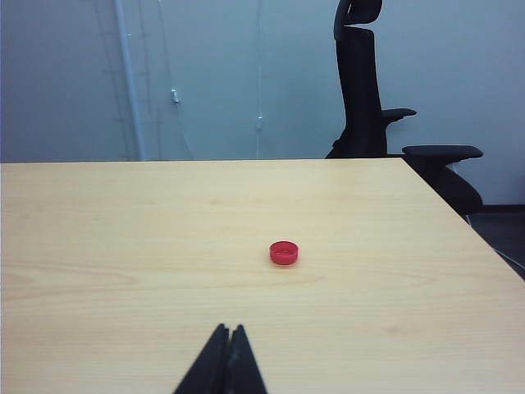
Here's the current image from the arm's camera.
the red bottle cap, width
No need to be exact. Answer in a sentence.
Answer: The real-world width of the red bottle cap is close to 3cm.
Identify whichever of the black office chair and the red bottle cap lies farther from the camera. Answer in a sentence.
Answer: Out of the black office chair and the red bottle cap, the one further from the camera is the black office chair.
